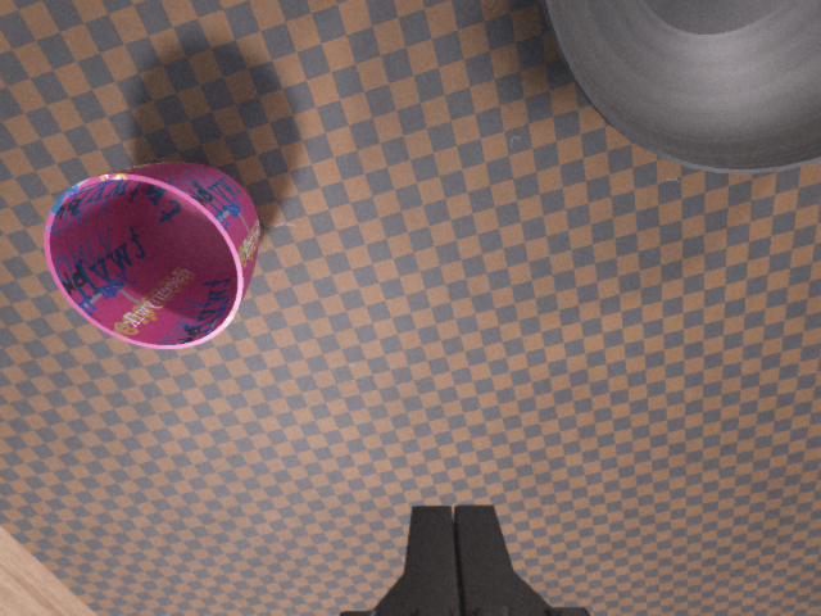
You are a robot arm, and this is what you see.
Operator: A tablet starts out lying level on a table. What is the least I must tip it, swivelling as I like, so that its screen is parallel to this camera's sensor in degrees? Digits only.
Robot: 28
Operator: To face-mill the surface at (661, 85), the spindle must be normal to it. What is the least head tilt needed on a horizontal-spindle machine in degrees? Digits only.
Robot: 58
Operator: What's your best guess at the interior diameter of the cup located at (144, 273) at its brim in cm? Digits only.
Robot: 6.0
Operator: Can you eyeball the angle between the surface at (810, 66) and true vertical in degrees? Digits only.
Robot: 56
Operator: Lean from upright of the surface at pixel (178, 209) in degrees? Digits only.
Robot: 90
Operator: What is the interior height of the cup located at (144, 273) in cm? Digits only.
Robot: 4.9
